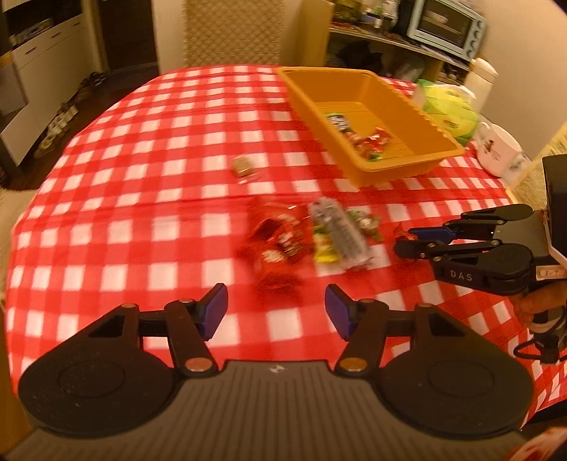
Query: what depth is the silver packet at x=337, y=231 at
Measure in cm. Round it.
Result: I'd say 25 cm.
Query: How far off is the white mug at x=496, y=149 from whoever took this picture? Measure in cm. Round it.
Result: Looks like 36 cm.
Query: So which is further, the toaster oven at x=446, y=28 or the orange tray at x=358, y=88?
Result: Probably the toaster oven.
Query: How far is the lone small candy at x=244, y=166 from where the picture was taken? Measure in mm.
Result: Maybe 321 mm.
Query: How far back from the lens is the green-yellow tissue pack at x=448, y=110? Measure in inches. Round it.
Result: About 16 in from the camera.
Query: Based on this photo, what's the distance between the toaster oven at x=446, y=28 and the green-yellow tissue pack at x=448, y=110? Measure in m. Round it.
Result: 0.97 m or so.
